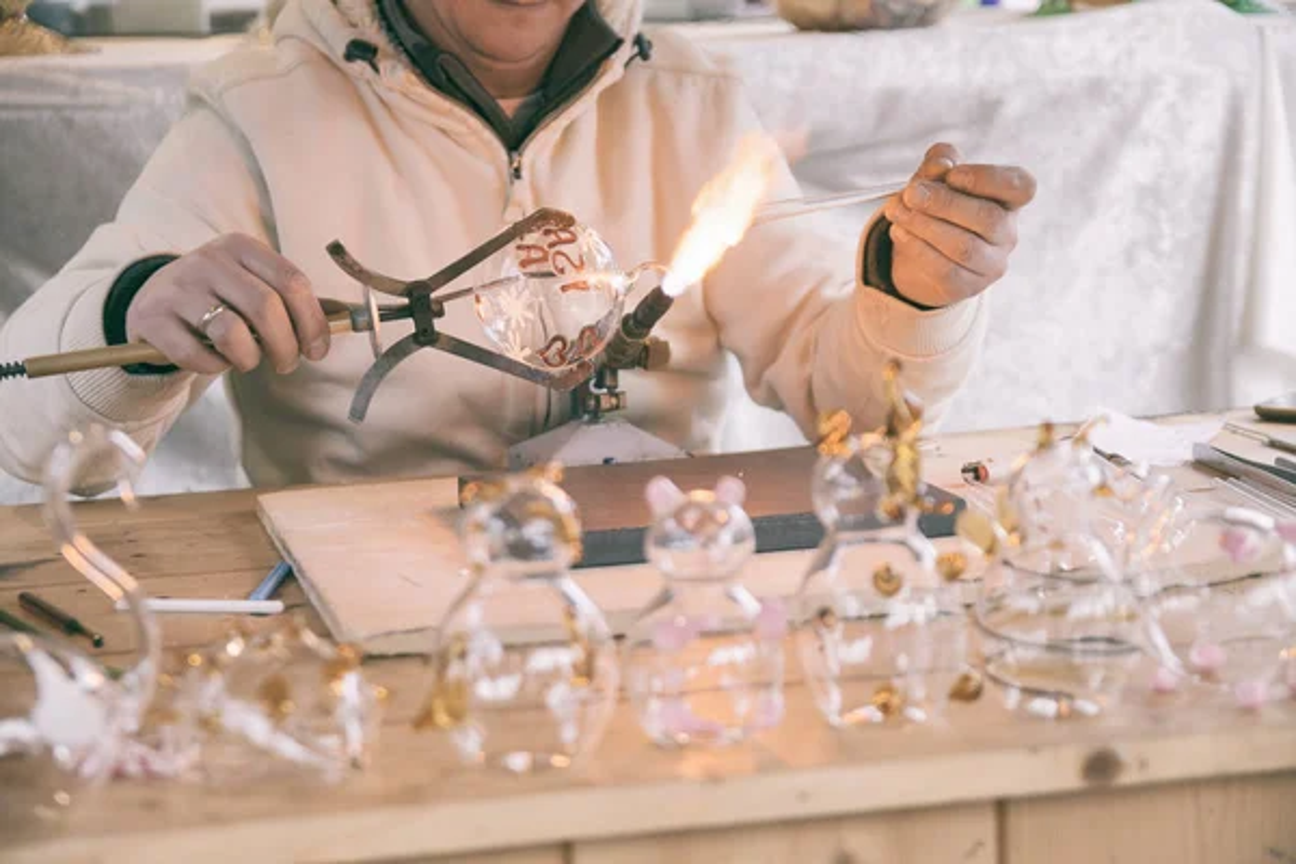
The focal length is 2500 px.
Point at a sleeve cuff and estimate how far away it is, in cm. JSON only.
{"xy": [115, 381], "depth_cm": 153.1}
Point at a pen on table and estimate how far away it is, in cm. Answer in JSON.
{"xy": [208, 605], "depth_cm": 127.5}
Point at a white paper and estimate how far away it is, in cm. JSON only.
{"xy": [1150, 439], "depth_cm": 153.3}
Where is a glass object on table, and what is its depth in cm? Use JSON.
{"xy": [882, 579], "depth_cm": 110.8}
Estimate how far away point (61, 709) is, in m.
1.053
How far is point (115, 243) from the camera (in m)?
1.613
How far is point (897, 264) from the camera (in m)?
1.563
